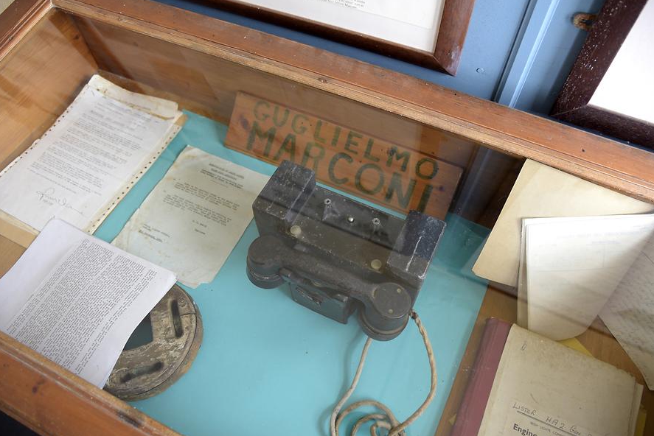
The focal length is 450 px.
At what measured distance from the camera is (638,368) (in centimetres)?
86

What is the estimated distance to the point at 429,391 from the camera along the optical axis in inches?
34.9

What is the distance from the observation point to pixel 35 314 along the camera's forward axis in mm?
976

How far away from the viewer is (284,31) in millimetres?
1120

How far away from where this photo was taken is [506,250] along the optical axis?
0.89 meters

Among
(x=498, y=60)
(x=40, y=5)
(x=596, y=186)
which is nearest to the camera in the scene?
(x=596, y=186)

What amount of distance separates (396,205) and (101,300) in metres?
0.69

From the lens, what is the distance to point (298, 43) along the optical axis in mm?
960

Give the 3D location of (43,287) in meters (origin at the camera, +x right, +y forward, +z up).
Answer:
(-0.64, 1.02, -0.16)

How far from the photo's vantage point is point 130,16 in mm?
1051

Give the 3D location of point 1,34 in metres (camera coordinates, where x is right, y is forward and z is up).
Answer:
(-0.79, 1.09, 0.45)

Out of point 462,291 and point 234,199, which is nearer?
point 462,291

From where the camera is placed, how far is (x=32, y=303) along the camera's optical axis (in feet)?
3.26

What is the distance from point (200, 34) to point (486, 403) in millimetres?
964

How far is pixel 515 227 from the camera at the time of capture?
86 centimetres

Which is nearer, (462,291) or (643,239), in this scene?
(643,239)

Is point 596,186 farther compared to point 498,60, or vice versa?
point 498,60

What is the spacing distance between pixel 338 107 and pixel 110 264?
2.09 feet

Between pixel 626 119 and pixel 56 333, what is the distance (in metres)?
1.21

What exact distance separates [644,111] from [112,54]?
128 cm

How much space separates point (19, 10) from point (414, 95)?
3.29 feet

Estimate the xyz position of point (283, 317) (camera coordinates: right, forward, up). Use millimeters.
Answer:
(-96, 998, -220)

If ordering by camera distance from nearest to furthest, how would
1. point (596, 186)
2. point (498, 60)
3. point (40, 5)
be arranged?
point (596, 186)
point (498, 60)
point (40, 5)
